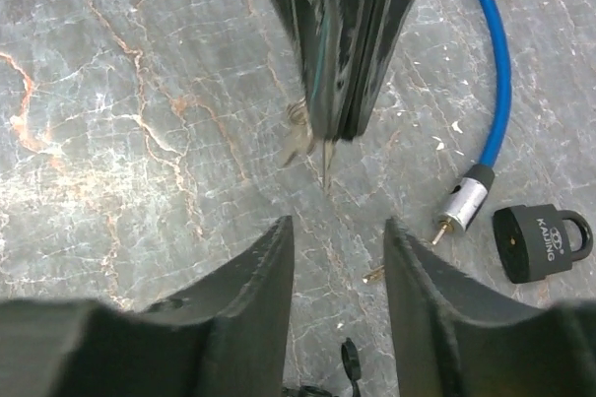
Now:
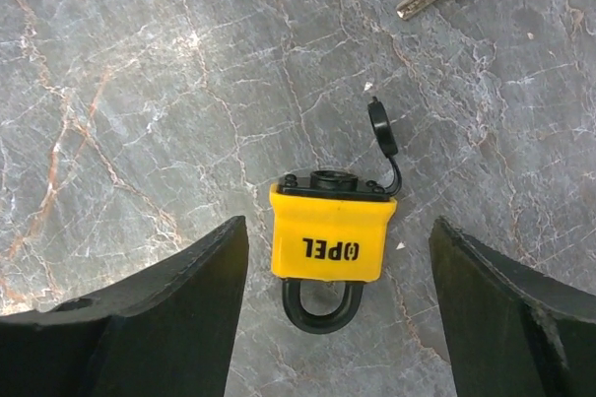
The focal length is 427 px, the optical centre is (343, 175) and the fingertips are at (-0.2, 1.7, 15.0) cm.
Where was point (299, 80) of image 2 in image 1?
[296, 315]
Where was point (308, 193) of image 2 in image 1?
out of view
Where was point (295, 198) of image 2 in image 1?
out of view
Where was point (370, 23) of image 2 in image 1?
[346, 283]
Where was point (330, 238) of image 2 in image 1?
out of view
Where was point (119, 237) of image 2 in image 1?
out of view
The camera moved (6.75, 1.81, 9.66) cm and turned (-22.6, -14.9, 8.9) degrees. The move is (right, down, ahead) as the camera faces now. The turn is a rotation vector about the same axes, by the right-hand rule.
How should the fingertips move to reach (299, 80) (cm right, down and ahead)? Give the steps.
Match in image 1: (296, 315)
Lens distortion: small
Without the rotation = (296, 315) rotated by (22.6, 14.9, -8.9) degrees = (417, 139)
Disparity in x = 417 - 299 = 118 px
Pixels from centre = 417 - 343 = 74 px
Depth = (focal length × move right - pixels from centre × move ahead) / disparity = (427 × 6.75 - 74 × 9.66) / 118 = (2882.25 - 714.84) / 118 = 2167.41 / 118 = 18.4 cm
Right of the camera = (x - centre x) × depth / focal length = (299 - 343) × 18.4 / 427 = -1.9 cm
Down from the camera = (y - centre y) × depth / focal length = (80 - 175) × 18.4 / 427 = -4.1 cm
Offset = (right, down, depth) - fingertips = (-1.9, -4.1, 18.4) - (-0.2, 1.7, 15.0) = (-1.7, -5.8, 3.4) cm
Between the fingers? no
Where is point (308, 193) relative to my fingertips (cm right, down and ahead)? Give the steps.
Match in image 1: out of view, so can't triangulate
Estimated depth ≈ 16.0 cm
Right of the camera = (x - centre x) × depth / focal length = (308 - 343) × 16.0 / 427 = -1.3 cm
Down from the camera = (y - centre y) × depth / focal length = (193 - 175) × 16.0 / 427 = 0.7 cm
Offset = (right, down, depth) - fingertips = (-1.3, 0.7, 16.0) - (-0.2, 1.7, 15.0) = (-1.1, -1.0, 1.0) cm
Between the fingers? maybe
